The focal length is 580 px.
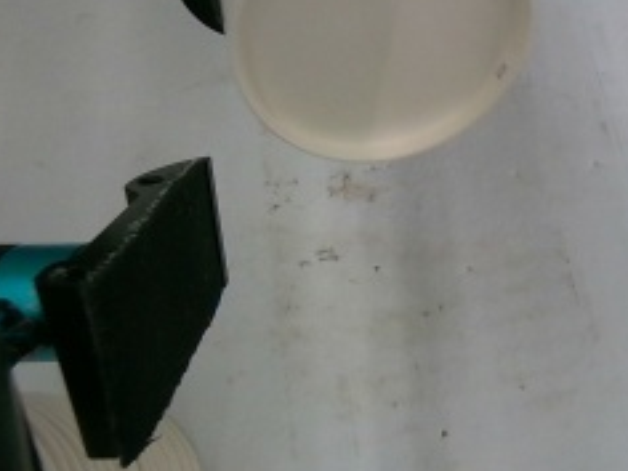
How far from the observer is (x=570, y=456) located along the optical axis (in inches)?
8.17

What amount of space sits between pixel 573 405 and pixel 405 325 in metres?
0.072

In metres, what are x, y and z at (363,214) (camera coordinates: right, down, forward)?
(0.021, -0.009, 0.244)

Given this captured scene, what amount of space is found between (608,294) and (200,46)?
0.212m

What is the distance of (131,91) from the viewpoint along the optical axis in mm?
272

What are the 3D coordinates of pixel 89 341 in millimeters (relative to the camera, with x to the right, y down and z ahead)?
(-26, 12, 73)

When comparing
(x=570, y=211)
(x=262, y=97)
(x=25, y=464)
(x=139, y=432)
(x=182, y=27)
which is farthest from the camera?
(x=182, y=27)

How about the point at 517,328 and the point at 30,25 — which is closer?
the point at 517,328

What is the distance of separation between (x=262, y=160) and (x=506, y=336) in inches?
4.99

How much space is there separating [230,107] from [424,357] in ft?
0.453

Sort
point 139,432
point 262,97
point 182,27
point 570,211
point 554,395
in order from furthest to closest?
1. point 182,27
2. point 570,211
3. point 554,395
4. point 262,97
5. point 139,432

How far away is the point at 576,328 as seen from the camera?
22.1 centimetres

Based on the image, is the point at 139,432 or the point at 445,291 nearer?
the point at 139,432

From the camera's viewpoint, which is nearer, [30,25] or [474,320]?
[474,320]

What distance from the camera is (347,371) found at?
0.740 feet

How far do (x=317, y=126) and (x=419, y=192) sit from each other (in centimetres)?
13.5

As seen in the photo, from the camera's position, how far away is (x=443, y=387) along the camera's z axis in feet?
0.722

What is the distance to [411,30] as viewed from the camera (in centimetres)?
10.5

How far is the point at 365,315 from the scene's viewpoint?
0.231 meters

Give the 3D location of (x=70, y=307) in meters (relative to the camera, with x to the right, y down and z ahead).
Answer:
(-0.027, 0.008, 0.071)

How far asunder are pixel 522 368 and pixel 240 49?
0.566 feet

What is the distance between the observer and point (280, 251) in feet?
0.796

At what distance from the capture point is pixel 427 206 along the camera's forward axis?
242mm
